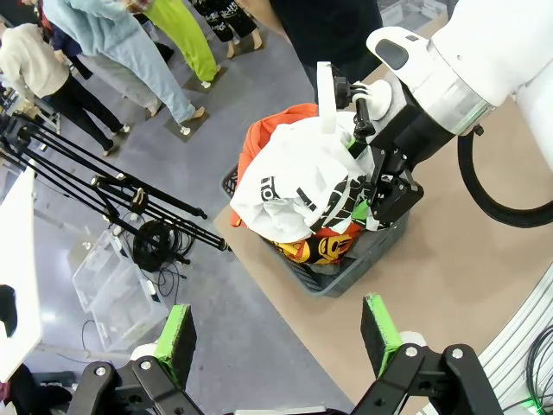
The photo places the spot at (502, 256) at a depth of 46 centimeters.
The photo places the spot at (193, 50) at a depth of 210 centimeters.
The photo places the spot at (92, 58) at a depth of 182 centimeters.
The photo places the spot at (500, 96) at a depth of 21 centimeters.
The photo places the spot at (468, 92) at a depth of 21 centimeters.
